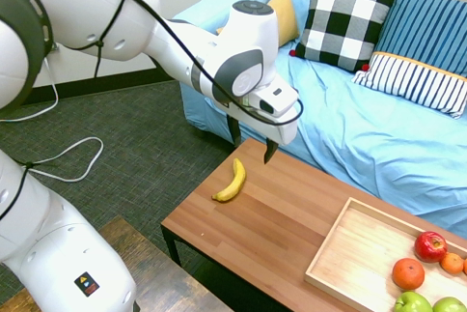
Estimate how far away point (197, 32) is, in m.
0.65
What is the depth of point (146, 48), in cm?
43.4
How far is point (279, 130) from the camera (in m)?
0.76
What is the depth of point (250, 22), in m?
0.62
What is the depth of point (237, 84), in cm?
61.7
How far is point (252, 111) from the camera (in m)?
0.79
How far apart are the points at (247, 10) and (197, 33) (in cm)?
9.1
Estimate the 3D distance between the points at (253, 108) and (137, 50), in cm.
37.9
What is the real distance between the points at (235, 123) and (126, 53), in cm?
44.9
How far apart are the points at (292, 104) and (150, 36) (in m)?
0.38
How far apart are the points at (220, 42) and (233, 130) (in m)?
0.29
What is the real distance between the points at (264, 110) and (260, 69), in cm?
11.2
